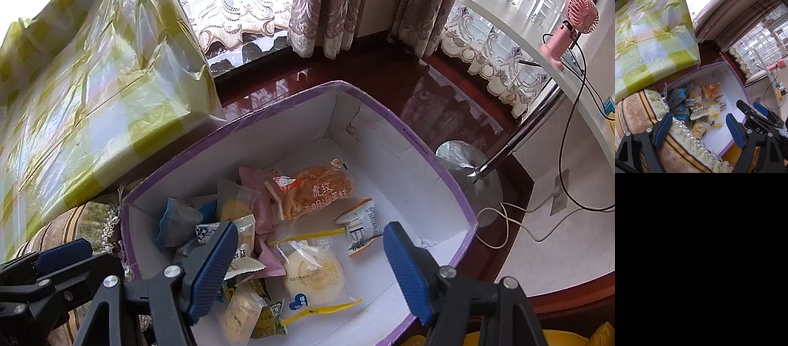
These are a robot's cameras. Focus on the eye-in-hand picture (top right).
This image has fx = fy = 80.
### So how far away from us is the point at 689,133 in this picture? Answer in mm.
Close to 116 millimetres.

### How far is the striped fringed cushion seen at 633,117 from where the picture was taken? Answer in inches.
Roughly 2.8 inches.

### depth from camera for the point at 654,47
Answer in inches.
Roughly 6.3 inches.

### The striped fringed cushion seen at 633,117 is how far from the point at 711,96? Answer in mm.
Close to 273 millimetres.

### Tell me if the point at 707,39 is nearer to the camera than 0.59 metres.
no

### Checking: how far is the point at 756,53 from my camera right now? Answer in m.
It's 0.453 metres away.

